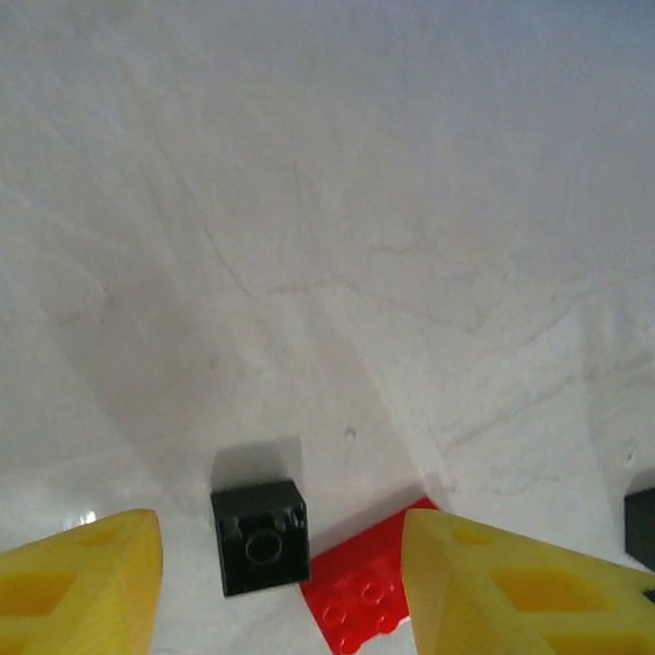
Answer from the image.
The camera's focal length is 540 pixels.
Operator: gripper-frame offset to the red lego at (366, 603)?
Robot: The fingertips will meet the red lego at (366, 603) after a gripper-frame move of 1.3 in to the right, 4.3 in down and 2.8 in forward.
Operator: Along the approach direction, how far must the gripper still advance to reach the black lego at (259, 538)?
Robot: The gripper's remaining advance to be level with the black lego at (259, 538) is 2.8 in.
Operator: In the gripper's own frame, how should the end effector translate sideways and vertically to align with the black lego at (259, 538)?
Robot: To line the gripper up with the black lego at (259, 538) in its own frame, it should move 0.3 in to the left and 2.9 in down.
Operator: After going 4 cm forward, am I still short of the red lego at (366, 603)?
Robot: yes
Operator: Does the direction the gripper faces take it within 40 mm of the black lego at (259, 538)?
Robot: no
